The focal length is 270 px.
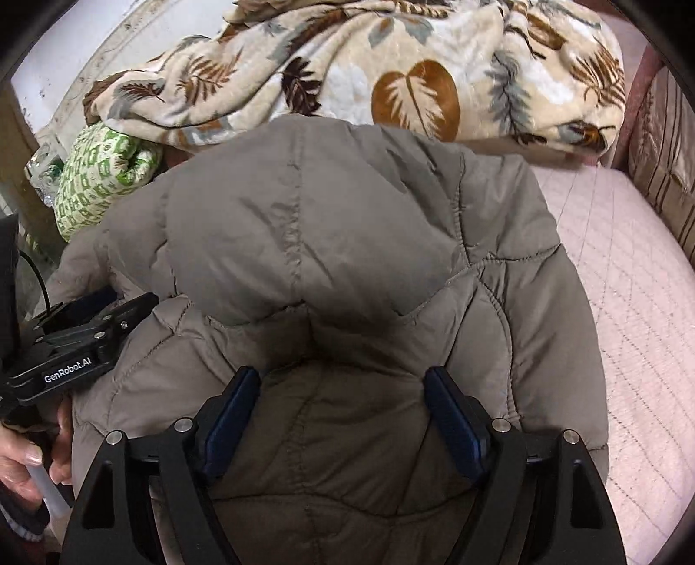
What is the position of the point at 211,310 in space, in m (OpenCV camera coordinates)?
(-0.063, 0.005, 0.117)

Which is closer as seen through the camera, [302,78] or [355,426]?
[355,426]

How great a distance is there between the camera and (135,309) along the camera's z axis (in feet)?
0.447

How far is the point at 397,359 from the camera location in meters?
0.107

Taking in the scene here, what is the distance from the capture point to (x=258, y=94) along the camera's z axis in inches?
10.63

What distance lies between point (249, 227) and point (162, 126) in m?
0.385

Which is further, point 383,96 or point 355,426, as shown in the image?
point 383,96

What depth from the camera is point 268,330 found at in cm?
11.3

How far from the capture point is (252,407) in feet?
0.328

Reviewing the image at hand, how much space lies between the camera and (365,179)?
0.319ft

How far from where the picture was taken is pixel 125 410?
0.094m

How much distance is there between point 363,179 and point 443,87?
253 millimetres

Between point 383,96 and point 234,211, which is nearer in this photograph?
point 234,211

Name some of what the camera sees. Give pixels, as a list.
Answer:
- pink mattress (630, 304)
- striped cushion (669, 173)

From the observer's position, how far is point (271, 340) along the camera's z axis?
0.370 ft

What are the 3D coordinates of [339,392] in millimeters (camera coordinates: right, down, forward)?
(-2, 38, 105)

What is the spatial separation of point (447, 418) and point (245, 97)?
1.346ft

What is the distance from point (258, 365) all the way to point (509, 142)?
1.193 feet
